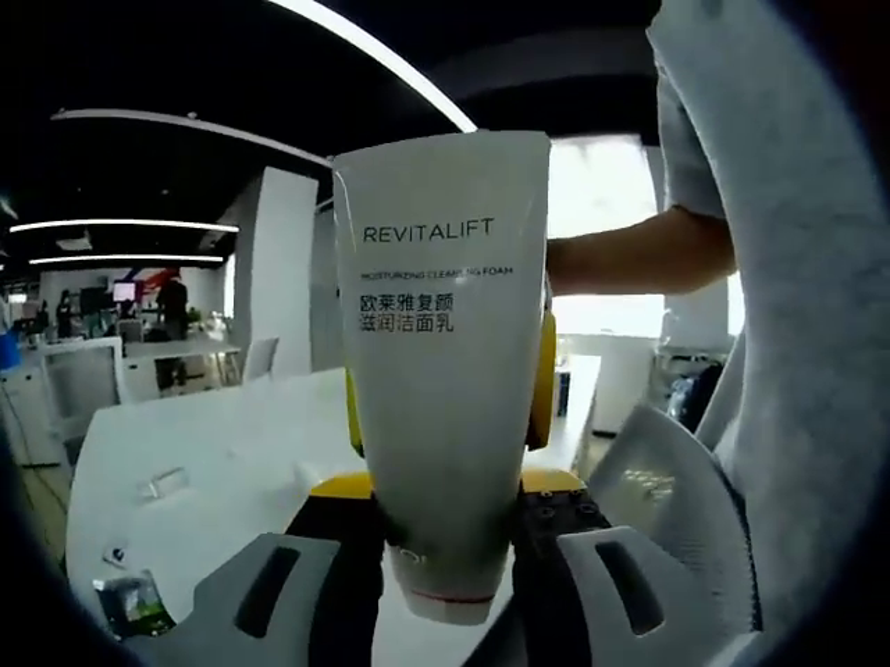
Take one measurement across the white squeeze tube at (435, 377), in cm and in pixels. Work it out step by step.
Real size ≈ 4.2 cm
Opposite edges: (352, 377), (533, 377)
Size in pixels = 533 − 352 = 181 px
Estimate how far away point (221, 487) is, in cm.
34.0
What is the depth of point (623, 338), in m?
2.109
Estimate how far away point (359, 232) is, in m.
0.061
